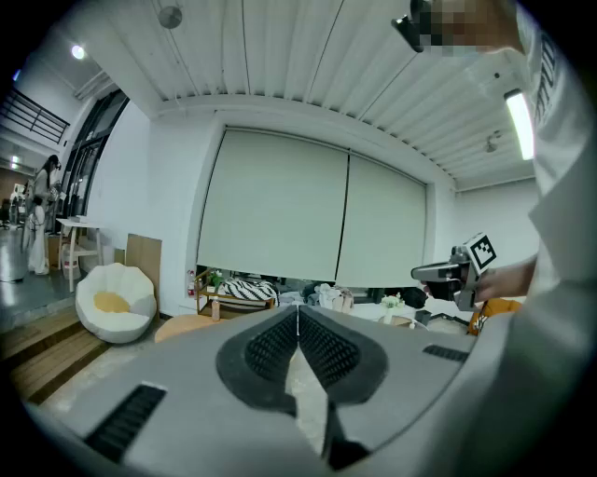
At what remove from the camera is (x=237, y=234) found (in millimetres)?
1585

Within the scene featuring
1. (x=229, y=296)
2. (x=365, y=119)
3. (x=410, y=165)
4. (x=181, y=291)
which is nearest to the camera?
(x=229, y=296)

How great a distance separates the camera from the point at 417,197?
83.30 inches

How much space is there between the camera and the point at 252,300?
1.106 m

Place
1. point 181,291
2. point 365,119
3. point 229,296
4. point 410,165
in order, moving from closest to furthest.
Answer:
point 229,296
point 181,291
point 365,119
point 410,165

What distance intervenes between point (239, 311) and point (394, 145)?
9.876 ft

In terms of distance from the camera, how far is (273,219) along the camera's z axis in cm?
165.8

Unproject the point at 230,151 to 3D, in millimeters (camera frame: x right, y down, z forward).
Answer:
(-888, -1124, 1558)

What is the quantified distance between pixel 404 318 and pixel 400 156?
2.400 m

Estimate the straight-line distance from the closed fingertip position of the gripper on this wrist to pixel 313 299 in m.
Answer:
1.825

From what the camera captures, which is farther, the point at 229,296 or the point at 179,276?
the point at 179,276

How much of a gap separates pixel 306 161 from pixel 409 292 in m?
2.751

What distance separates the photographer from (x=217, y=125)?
1.346m

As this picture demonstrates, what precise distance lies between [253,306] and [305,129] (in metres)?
2.290

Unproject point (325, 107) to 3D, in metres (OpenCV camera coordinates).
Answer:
(0.334, -1.693, 1.427)

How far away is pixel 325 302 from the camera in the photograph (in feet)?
5.193

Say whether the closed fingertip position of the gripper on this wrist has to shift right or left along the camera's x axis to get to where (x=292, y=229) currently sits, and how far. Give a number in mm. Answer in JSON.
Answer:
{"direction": "left", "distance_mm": 91}

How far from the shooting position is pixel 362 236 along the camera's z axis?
1882 millimetres

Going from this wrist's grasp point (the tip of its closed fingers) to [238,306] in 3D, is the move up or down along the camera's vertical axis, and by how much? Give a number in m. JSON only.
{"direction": "down", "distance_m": 0.694}

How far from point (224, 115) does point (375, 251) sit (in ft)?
9.224

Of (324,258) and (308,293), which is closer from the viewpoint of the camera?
(324,258)

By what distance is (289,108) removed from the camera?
1369mm

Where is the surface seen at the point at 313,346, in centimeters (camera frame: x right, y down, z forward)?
(1.0, 7.7, 8.5)

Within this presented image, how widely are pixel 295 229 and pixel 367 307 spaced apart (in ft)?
5.275

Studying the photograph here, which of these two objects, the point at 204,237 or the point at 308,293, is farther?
the point at 308,293

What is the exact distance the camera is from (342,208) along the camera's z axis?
182.3 cm

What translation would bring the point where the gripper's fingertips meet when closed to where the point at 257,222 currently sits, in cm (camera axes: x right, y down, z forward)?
(-49.8, -23.7, 151.6)
